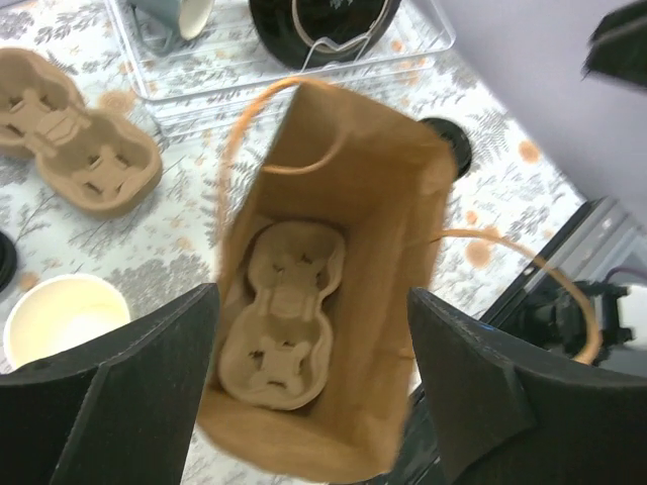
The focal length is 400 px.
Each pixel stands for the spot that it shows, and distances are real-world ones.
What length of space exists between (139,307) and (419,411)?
0.36 m

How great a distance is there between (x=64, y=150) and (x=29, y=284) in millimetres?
150

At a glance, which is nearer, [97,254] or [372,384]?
[372,384]

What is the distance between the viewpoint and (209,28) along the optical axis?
56.3cm

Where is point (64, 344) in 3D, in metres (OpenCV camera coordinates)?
(-0.211, 0.082, 0.329)

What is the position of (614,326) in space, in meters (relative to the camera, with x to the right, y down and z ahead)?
(0.318, 0.086, 0.417)

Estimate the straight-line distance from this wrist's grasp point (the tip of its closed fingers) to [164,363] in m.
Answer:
0.07

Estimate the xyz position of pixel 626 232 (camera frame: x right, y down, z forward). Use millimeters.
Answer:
(518, -22, 653)

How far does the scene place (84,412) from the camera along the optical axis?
0.06 metres

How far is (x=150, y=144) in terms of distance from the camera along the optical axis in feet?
1.40

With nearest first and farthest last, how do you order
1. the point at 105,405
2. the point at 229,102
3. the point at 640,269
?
the point at 105,405 < the point at 229,102 < the point at 640,269

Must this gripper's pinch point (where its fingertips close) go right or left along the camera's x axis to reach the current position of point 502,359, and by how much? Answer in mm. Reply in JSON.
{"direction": "right", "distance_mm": 39}

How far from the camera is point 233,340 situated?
1.329 feet

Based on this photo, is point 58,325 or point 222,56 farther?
point 222,56

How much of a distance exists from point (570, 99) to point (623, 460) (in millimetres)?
719

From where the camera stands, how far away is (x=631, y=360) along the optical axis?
1.936 ft

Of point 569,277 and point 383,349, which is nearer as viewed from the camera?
point 383,349

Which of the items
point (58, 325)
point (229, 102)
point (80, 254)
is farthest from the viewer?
point (229, 102)

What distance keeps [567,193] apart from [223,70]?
57.4cm

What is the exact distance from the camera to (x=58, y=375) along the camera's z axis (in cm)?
6.3

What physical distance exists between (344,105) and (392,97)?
0.38m

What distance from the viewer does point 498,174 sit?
62.1 cm

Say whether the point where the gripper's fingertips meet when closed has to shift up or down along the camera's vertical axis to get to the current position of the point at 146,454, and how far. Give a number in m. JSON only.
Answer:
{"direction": "down", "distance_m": 0.028}

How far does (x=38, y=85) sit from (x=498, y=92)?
669 millimetres

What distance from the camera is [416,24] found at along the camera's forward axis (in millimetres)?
663

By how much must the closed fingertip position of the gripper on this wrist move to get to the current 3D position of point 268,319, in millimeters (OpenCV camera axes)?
(-49, 60, 272)

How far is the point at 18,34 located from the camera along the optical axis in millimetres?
495
